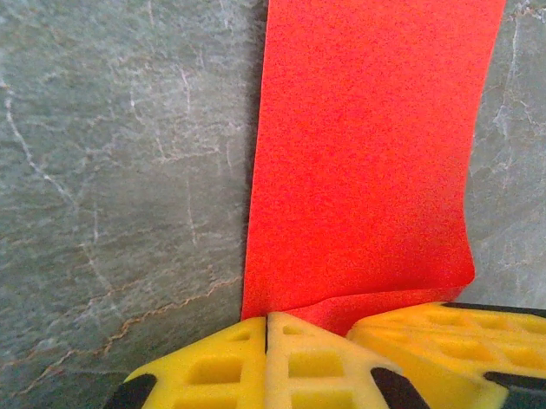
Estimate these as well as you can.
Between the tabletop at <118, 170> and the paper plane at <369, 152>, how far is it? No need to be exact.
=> 7 cm
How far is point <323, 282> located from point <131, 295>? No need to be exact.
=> 5 cm
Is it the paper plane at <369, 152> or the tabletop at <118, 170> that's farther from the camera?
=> The paper plane
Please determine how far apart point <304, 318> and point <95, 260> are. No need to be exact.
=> 6 cm
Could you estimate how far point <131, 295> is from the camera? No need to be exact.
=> 7 cm
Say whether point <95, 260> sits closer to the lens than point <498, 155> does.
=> Yes
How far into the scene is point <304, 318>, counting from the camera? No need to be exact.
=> 10 cm
